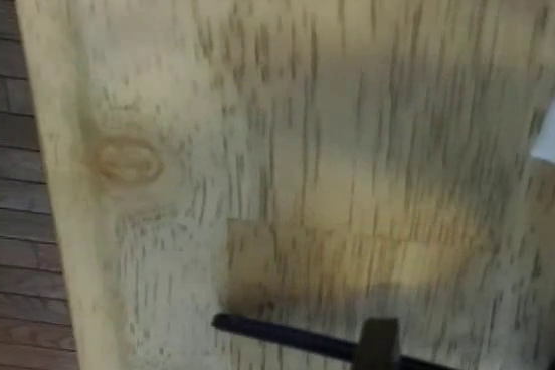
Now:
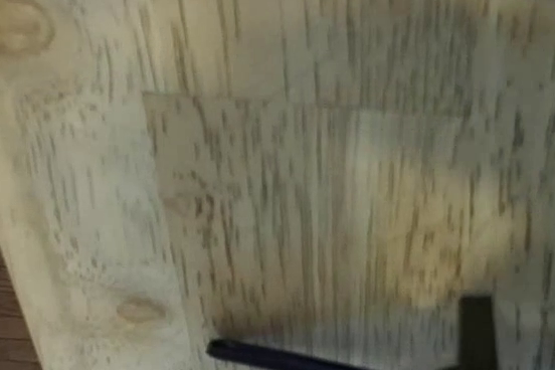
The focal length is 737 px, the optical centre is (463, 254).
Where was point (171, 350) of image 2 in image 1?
out of view
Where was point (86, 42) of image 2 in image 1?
[187, 178]
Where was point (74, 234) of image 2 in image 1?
[147, 326]
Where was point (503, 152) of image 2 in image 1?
[523, 281]
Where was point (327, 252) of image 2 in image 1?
hidden
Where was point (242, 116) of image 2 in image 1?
[309, 241]
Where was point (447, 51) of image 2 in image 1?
[486, 204]
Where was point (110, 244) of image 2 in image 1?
[177, 336]
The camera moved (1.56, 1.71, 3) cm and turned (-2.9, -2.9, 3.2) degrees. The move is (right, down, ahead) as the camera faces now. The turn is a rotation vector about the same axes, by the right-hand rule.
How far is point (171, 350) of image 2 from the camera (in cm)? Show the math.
Match in image 1: out of view, so can't triangulate
Depth by eye ≈ 18.0 cm
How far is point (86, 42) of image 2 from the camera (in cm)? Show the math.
Match in image 1: (187, 178)
Lens distortion: small
Corrected for the turn = (187, 178) rotated by (2.9, 2.9, -3.2) degrees = (223, 156)
Parallax in x = 223 - 86 = 137 px
Pixels from centre = 223 - 463 = -240 px
Depth = (focal length · move right - pixels from centre · move ahead) / parallax = (737 · 1.56 - (-240) · 3) / 137 = (1149.72 - (-720)) / 137 = 1869.72 / 137 = 13.6 cm
